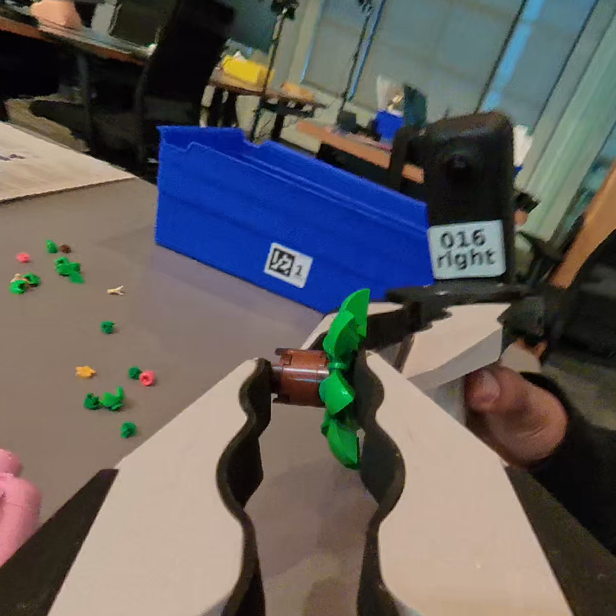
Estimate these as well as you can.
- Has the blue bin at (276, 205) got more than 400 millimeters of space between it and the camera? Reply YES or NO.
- YES
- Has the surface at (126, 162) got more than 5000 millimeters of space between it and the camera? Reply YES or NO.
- NO
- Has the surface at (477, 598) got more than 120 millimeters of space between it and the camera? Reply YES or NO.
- NO
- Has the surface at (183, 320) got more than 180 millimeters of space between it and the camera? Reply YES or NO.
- YES
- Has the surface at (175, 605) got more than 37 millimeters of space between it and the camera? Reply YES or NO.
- YES
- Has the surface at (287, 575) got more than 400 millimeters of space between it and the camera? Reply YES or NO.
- NO
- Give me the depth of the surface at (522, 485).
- ~86 millimeters
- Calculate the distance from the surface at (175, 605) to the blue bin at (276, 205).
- ~452 millimeters
